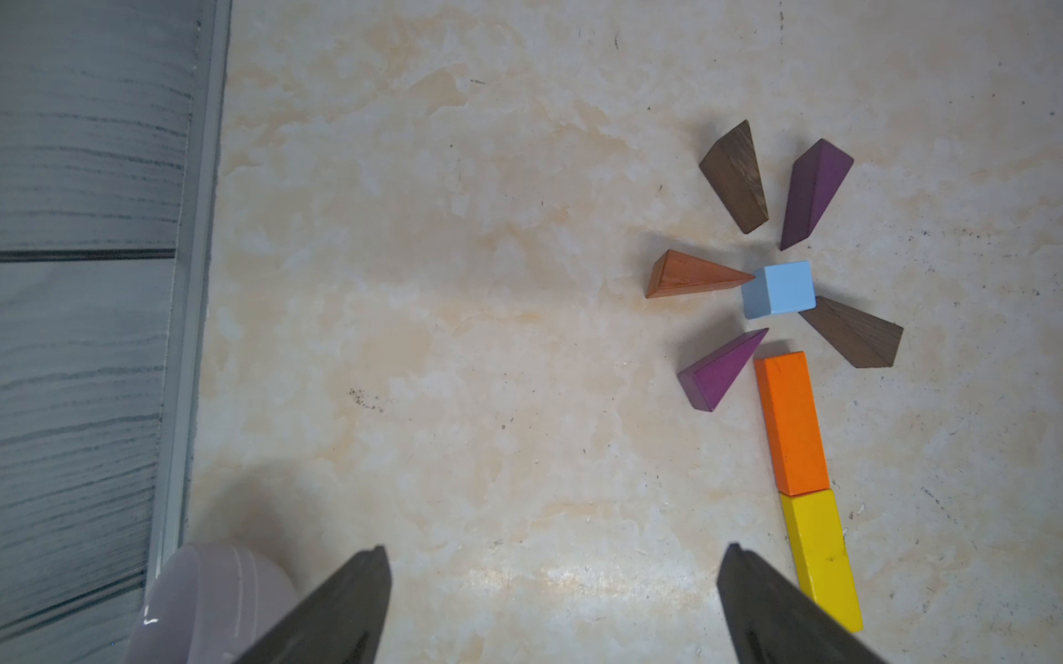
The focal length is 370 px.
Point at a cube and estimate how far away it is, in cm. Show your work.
Pixel: (779, 288)
Edge pixels: (773, 265), (781, 313)
Size in pixels = √((781 − 773)² + (313 − 265)²) = 49 px
True size ≈ 2.9 cm
Depth = focal length × true size / size in pixels = 370 × 2.9 / 49 = 21.9 cm
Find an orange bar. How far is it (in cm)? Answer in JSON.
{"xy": [790, 422], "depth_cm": 25.0}
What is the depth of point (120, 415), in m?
0.271
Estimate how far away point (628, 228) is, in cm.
26.6
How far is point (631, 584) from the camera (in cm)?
25.7
